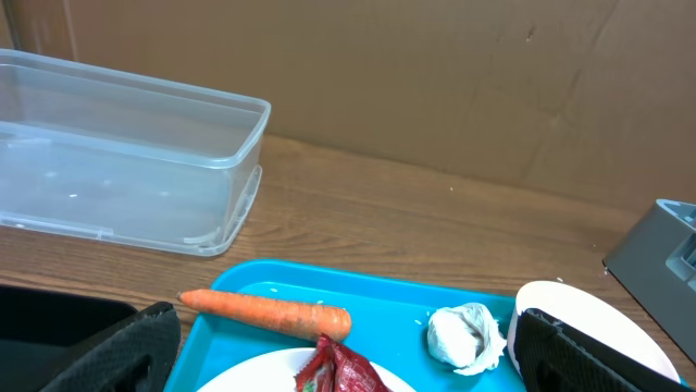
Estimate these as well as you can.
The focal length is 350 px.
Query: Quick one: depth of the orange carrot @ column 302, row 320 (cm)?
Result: 26.1 cm.
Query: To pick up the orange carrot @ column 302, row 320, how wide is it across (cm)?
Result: 2.0 cm.
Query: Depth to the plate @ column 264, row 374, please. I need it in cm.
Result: 23.2 cm.
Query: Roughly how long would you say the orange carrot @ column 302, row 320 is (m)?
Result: 0.122 m.
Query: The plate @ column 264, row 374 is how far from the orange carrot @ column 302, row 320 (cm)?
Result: 4.4 cm.
